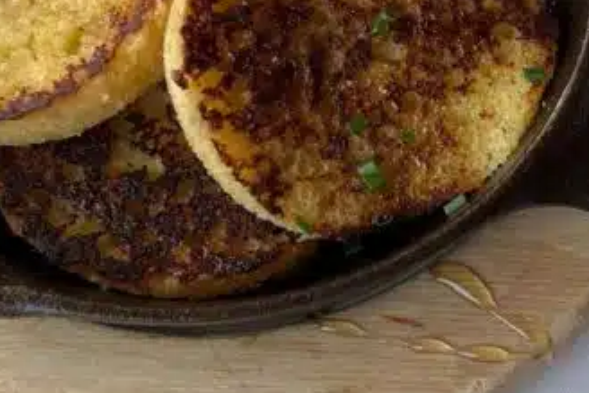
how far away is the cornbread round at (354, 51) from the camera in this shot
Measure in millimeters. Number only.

361

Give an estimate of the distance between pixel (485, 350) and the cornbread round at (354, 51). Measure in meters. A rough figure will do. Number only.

0.07

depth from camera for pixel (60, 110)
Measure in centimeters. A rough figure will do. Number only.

35

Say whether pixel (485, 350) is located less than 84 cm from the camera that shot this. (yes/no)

yes

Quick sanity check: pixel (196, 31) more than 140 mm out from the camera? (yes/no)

yes

